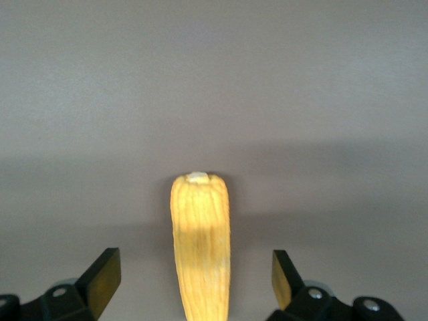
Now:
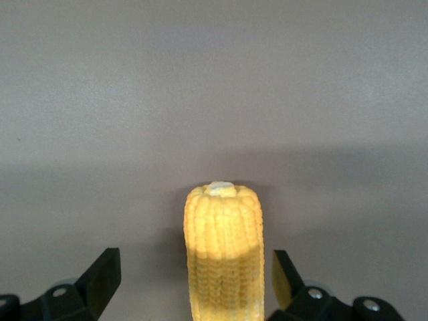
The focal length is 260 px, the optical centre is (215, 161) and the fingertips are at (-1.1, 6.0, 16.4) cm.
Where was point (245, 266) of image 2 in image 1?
[215, 237]
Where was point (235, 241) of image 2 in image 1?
[207, 215]
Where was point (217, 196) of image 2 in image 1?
[195, 183]
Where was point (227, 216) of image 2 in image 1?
[201, 197]
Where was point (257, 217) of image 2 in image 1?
[224, 198]
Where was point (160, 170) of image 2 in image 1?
[152, 162]
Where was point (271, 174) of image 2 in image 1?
[237, 166]
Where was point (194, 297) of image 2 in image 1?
[179, 264]
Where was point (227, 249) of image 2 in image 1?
[201, 220]
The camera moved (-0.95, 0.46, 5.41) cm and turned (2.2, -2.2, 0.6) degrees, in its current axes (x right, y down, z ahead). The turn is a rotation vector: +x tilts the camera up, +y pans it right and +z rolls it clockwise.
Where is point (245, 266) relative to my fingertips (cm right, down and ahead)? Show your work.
Same point in image 1: (215, 237)
Lens distortion: small
Without the rotation = (215, 237) rotated by (-2.2, 2.2, -0.6) degrees = (226, 248)
Disparity in x = 226 - 245 = -19 px
Pixels from centre = 226 - 215 = 11 px
Depth = (focal length * move right - pixels from centre * move ahead) / disparity = (260 * (-0.95) - 11 * 5.41) / (-19) = (-247 - 59.51) / (-19) = -306.51 / (-19) = 16.1 cm
Right of the camera = (x - centre x) * depth / focal length = (245 - 215) * 16.1 / 260 = 1.9 cm
Down from the camera = (y - centre y) * depth / focal length = (266 - 161) * 16.1 / 260 = 6.5 cm
Offset = (right, down, depth) - fingertips = (1.9, 6.5, 16.1) - (-1.1, 6.0, 16.4) = (3.0, 0.5, -0.3) cm
Between the fingers? maybe
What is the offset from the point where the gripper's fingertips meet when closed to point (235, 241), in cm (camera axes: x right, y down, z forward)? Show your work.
Same point in image 1: (207, 215)
Lens distortion: small
Without the rotation = (207, 215) rotated by (-2.2, 2.2, -0.6) degrees = (218, 226)
Disparity in x = 218 - 235 = -17 px
Pixels from centre = 218 - 215 = 3 px
Depth = (focal length * move right - pixels from centre * move ahead) / disparity = (260 * (-0.95) - 3 * 5.41) / (-17) = (-247 - 16.23) / (-17) = -263.23 / (-17) = 15.5 cm
Right of the camera = (x - centre x) * depth / focal length = (235 - 215) * 15.5 / 260 = 1.2 cm
Down from the camera = (y - centre y) * depth / focal length = (241 - 161) * 15.5 / 260 = 4.8 cm
Offset = (right, down, depth) - fingertips = (1.2, 4.8, 15.5) - (-1.1, 6.0, 16.4) = (2.3, -1.2, -0.9) cm
Between the fingers? maybe
